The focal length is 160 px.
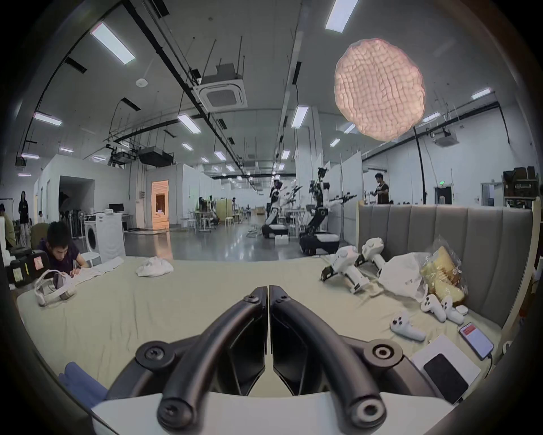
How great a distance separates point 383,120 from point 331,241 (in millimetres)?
2050

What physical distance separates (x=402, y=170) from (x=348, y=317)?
8351mm

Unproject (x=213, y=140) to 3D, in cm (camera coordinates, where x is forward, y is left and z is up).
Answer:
(665.3, 271.1, 360.7)

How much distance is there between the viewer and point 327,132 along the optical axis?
6.349 m

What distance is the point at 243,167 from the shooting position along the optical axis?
772.6 centimetres

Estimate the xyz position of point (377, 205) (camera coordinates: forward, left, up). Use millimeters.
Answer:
(868, -662, 77)

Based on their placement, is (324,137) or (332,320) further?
(324,137)

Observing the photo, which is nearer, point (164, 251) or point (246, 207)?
point (164, 251)

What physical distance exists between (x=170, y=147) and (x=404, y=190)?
11.170 m

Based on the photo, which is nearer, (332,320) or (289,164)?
(332,320)

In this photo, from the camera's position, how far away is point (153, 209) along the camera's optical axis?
20.199 feet

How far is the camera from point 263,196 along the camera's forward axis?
7.249 m

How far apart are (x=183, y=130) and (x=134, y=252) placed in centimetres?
548.0

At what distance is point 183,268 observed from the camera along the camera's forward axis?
88.2 cm

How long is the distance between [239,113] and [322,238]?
19.505 feet

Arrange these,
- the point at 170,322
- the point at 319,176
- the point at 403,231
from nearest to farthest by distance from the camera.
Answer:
the point at 170,322 < the point at 403,231 < the point at 319,176

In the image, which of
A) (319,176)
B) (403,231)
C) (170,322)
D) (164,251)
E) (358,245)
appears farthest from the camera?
(164,251)

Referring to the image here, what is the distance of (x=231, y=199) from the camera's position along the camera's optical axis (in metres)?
6.977

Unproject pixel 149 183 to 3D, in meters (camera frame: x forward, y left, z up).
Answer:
(6.136, 5.859, 1.639)

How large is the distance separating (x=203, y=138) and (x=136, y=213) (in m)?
4.565

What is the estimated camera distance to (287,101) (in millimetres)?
4165

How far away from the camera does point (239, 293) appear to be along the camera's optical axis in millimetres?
629

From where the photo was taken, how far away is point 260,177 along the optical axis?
24.262 ft
